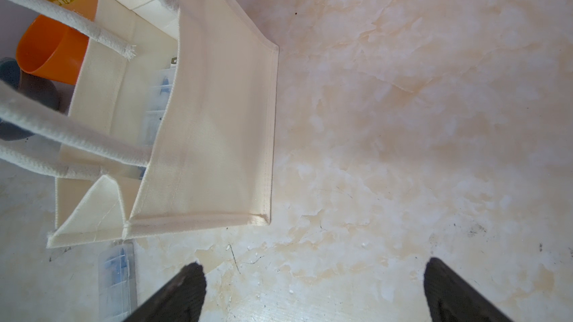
1. left or right for the bag at (204, 185)
Answer in a sentence.
To reach the bag at (204, 185), the hand has to go left.
2. Tell me whether the jaws would still fall short of the bag at (204, 185) once pushed 5 centimetres along their axis. Return a boolean.
True
